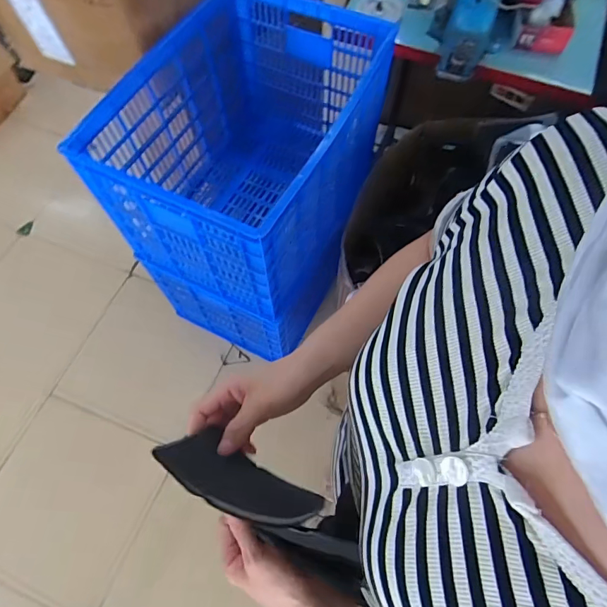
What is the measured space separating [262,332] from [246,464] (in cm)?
85.9

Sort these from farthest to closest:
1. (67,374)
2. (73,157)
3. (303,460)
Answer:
(67,374), (303,460), (73,157)

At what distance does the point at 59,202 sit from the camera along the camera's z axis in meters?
1.765

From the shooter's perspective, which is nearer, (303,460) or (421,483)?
(421,483)

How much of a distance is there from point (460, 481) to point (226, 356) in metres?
1.334

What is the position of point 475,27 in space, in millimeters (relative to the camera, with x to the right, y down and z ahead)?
(412, -661, 1025)

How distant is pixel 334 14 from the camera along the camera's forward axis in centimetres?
102.0

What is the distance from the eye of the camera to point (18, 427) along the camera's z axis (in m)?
1.487

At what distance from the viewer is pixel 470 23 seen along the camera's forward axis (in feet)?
3.347

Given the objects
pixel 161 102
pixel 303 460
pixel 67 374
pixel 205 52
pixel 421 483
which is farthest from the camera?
pixel 67 374

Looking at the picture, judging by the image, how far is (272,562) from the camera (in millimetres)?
365

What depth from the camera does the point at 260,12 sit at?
1.109 metres

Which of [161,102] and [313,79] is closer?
[161,102]

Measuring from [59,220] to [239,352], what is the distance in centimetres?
96.1

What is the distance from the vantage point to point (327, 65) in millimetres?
1177

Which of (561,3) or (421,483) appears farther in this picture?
(561,3)

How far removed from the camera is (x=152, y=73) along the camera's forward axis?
0.988 m

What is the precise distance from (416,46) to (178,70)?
0.614m

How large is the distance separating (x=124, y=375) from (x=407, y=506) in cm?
144.8

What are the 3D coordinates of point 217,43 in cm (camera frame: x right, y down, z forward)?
(-22.9, -68.9, 113.1)

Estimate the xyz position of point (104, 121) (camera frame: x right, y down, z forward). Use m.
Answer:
(-0.421, -0.384, 0.902)

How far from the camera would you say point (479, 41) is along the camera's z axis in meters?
1.052

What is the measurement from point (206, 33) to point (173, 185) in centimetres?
39.1
